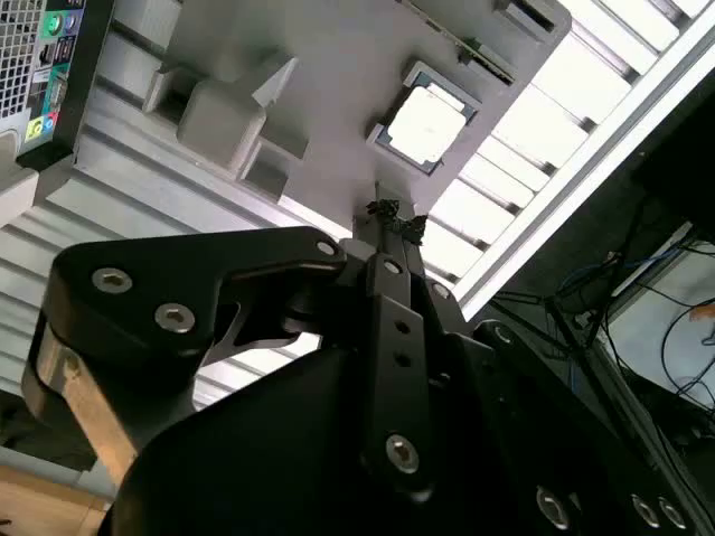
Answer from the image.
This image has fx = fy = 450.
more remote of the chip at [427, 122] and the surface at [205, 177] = surface at [205, 177]
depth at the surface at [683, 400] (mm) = 1569
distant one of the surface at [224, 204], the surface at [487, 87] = surface at [224, 204]
